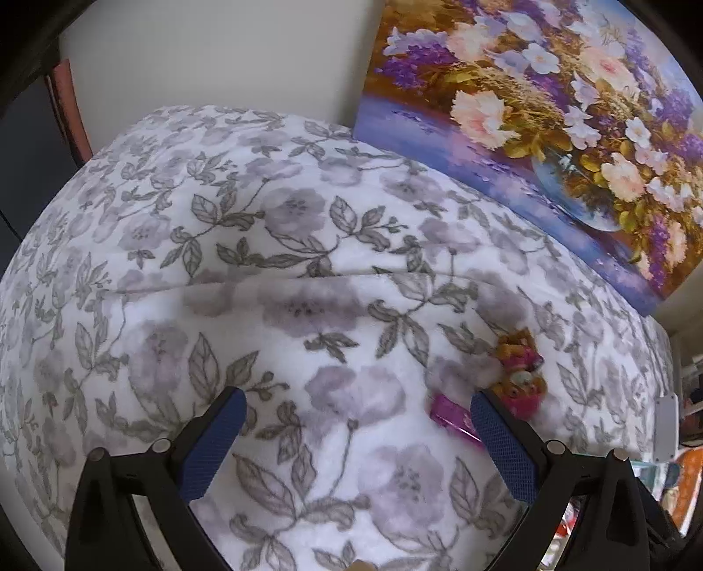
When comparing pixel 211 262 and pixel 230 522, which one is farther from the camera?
pixel 211 262

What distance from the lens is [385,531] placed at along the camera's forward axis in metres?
0.14

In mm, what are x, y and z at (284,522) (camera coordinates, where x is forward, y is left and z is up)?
(133, 47, -141)

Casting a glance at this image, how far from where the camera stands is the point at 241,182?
251mm

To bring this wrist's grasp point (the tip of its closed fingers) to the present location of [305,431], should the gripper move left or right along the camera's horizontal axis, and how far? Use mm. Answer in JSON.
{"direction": "left", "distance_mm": 33}

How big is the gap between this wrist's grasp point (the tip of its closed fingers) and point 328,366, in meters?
0.06

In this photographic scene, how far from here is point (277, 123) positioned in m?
0.31

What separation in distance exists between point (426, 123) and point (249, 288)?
0.28 m

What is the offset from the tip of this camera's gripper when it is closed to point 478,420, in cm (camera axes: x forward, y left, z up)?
(-3.0, -5.2, -1.3)

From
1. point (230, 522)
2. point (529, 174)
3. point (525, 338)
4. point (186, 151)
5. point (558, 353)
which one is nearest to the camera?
point (230, 522)

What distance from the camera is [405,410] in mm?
177

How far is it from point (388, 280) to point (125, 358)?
226 mm

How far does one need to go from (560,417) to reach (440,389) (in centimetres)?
13.6

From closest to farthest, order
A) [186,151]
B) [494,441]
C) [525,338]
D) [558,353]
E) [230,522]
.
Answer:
[494,441]
[230,522]
[525,338]
[558,353]
[186,151]

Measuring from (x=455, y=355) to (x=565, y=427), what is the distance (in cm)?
14.4

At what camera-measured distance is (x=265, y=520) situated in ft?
0.43

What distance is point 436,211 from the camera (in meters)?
0.27

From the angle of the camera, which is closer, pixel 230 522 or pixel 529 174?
pixel 230 522

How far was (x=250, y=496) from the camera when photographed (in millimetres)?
137

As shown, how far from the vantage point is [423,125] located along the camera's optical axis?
0.27m

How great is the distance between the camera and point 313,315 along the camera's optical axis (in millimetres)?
199

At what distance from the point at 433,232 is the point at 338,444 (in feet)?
0.68

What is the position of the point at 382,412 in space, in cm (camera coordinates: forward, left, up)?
(17.5, -1.8, -7.1)

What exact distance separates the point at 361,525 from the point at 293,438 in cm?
7.8

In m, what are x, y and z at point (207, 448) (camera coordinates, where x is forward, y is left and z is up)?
(0.071, 0.049, -0.046)

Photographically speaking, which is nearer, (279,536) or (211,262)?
(279,536)

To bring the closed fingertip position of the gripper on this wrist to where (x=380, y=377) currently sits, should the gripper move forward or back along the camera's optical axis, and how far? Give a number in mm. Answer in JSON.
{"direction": "forward", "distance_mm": 55}
